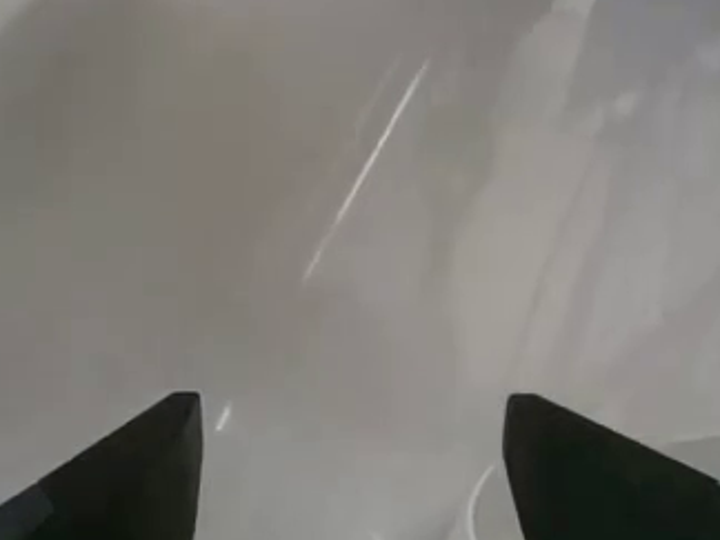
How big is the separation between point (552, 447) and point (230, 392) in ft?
0.880

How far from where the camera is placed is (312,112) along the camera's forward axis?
0.426m

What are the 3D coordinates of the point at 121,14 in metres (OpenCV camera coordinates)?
(-0.151, -0.161, 0.446)

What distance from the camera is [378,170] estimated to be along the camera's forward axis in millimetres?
411

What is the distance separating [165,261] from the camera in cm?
37.0

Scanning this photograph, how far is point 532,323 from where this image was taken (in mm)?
377

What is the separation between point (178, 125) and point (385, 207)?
12.8 centimetres

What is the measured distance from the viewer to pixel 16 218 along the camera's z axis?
37.2 centimetres

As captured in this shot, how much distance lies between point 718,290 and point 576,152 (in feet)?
0.352

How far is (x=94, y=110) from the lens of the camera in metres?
0.411

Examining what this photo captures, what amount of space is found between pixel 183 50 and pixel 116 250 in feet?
0.468

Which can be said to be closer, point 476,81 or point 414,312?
point 414,312

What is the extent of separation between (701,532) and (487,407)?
0.291 meters

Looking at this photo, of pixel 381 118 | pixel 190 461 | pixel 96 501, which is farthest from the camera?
pixel 381 118

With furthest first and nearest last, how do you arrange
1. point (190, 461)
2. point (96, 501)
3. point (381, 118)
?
point (381, 118), point (190, 461), point (96, 501)

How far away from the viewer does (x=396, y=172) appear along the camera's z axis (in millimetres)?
411

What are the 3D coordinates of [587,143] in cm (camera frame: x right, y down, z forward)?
(13.1, -7.3, 43.6)

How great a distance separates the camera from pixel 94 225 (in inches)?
14.79

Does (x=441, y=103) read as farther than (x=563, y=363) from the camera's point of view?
Yes

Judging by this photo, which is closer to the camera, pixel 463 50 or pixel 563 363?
pixel 563 363

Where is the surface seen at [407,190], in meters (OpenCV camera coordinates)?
(0.025, -0.044, 0.406)

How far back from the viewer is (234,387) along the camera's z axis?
344mm

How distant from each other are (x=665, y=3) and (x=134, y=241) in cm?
37.9
